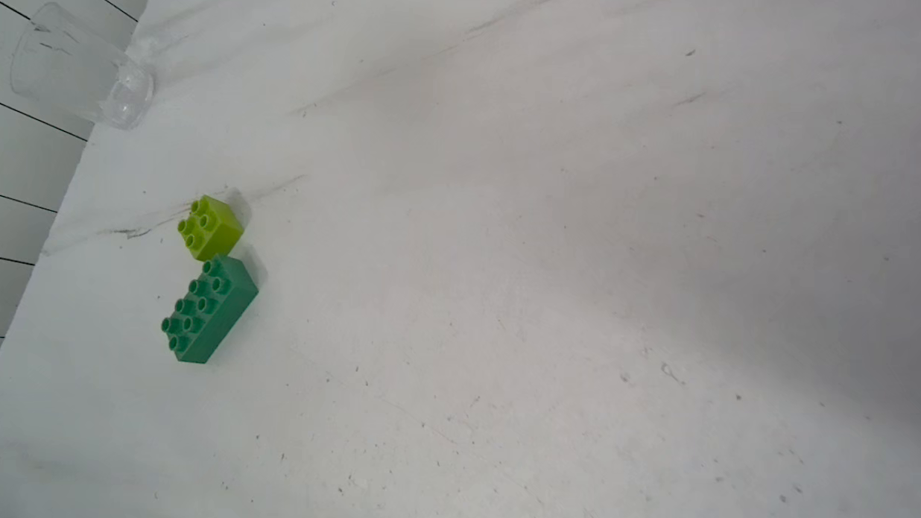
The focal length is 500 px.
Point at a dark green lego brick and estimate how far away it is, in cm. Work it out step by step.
Position in the image: (224, 289)
Endpoints: (187, 294), (230, 327)
Size in the image = √((230 − 187)² + (327 − 294)²) = 54 px
Real size ≈ 3.6 cm
Distance from the camera = focal length × real size / size in the image = 500 × 3.6 / 54 = 33.3 cm
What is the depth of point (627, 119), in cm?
23.7
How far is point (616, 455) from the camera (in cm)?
20.9
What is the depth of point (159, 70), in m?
0.453
